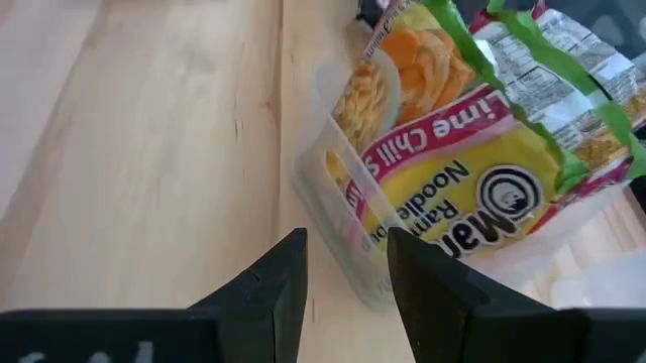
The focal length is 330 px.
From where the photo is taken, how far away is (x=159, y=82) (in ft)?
0.744

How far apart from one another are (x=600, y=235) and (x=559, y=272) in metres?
0.082

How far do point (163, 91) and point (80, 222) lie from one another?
0.334 feet

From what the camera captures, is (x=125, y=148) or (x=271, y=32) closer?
(x=125, y=148)

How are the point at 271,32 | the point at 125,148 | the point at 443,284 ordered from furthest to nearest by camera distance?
1. the point at 271,32
2. the point at 125,148
3. the point at 443,284

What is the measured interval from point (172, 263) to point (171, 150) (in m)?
0.072

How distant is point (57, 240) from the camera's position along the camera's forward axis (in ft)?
0.529

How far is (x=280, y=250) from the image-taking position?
85mm

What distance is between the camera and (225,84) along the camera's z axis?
245 mm

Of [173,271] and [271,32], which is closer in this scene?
[173,271]

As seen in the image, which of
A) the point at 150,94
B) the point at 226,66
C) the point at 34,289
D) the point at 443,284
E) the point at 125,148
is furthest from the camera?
the point at 226,66

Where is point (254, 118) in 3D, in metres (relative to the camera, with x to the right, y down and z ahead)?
(-0.049, -0.048, 0.238)

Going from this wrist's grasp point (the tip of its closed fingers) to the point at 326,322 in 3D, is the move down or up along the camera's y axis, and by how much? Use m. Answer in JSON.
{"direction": "down", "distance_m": 0.059}

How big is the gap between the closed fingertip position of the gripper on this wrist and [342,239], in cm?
10.0

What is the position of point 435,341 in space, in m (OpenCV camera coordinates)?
(0.025, 0.034, 0.072)

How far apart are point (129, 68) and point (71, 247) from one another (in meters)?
0.128

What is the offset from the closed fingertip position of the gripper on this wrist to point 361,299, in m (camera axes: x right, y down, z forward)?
(0.014, 0.051, 0.089)

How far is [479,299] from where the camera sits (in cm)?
6.1

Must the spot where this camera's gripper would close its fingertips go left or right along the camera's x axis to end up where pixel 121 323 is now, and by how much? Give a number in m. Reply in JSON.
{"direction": "left", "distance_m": 0.031}

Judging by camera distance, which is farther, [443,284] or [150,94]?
[150,94]

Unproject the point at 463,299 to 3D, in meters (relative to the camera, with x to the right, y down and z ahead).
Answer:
(0.027, 0.022, 0.061)

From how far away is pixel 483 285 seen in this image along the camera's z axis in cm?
6.7

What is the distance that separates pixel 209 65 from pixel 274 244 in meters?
0.149

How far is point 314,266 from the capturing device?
20.0 cm

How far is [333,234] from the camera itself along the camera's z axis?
0.698 ft

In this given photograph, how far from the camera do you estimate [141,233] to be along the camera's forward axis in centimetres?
17.6

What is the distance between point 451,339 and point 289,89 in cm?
23.2
